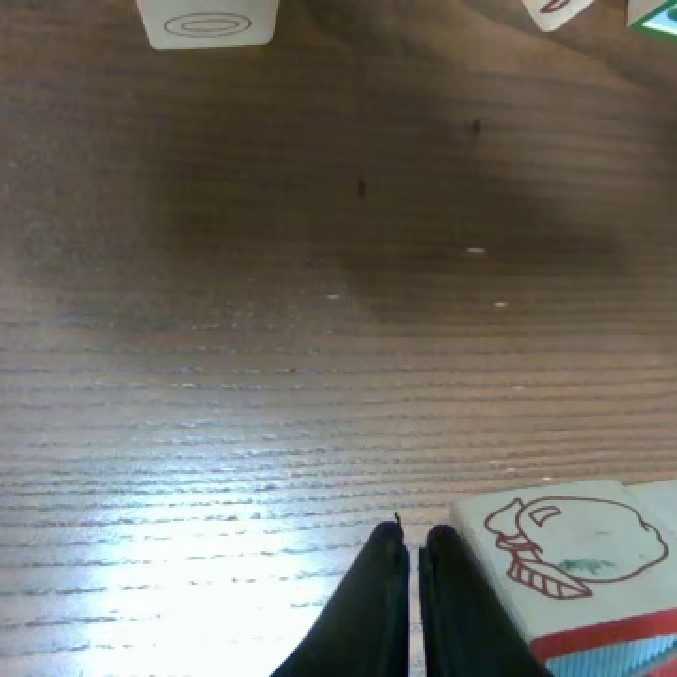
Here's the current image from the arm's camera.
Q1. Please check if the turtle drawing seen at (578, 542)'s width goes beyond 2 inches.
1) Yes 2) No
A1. 2)

